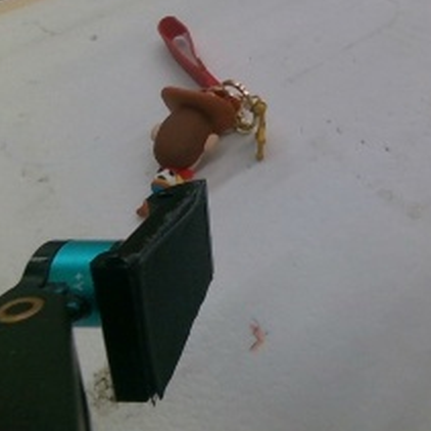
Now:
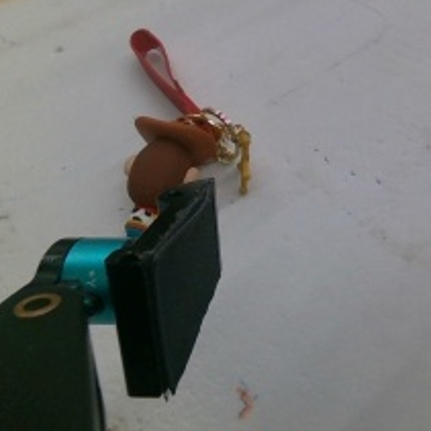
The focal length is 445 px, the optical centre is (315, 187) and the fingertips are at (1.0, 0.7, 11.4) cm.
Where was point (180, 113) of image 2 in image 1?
[203, 88]
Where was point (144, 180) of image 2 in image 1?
[167, 146]
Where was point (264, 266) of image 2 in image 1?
[277, 222]
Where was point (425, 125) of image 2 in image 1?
out of view
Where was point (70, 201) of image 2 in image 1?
[102, 165]
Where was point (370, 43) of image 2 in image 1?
[383, 28]
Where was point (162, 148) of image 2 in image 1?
[185, 116]
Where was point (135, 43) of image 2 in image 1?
[163, 29]
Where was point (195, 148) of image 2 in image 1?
[215, 115]
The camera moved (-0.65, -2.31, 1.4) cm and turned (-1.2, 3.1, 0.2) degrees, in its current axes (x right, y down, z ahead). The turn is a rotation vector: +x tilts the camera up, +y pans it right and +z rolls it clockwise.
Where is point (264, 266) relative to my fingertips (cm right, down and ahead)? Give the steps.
Same point in image 1: (277, 222)
Lens distortion: small
With the camera's turn undone = (277, 222) rotated by (1.2, -3.1, -0.2) degrees = (253, 213)
Parallax in y = 213 - 266 = -53 px
Pixels from centre = 213 - 187 = 26 px
Depth = (focal length * move down - pixels from centre * move ahead) / parallax = (445 * (-2.31) - 26 * 1.4) / (-53) = (-1027.95 - 36.4) / (-53) = -1064.35 / (-53) = 20.1 cm
Right of the camera = (x - centre x) * depth / focal length = (264 - 315) * 20.1 / 445 = -2.3 cm
Down from the camera = (y - centre y) * depth / focal length = (266 - 187) * 20.1 / 445 = 3.6 cm
From the fingertips = (right, down, depth) - fingertips = (-2.3, 3.6, 20.1) - (1.0, 0.7, 11.4) = (-3.3, 2.9, 8.7) cm
If I closed now, would that point be between the fingertips? no
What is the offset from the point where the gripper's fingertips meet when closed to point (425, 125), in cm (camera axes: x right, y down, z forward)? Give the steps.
Same point in image 1: out of view, so can't triangulate
Depth ~ 25.5 cm
Right of the camera = (x - centre x) * depth / focal length = (425 - 315) * 25.5 / 445 = 6.3 cm
Down from the camera = (y - centre y) * depth / focal length = (125 - 187) * 25.5 / 445 = -3.6 cm
From the fingertips = (right, down, depth) - fingertips = (6.3, -3.6, 25.5) - (1.0, 0.7, 11.4) = (5.3, -4.3, 14.1) cm
If I closed now, would that point be between the fingertips? no
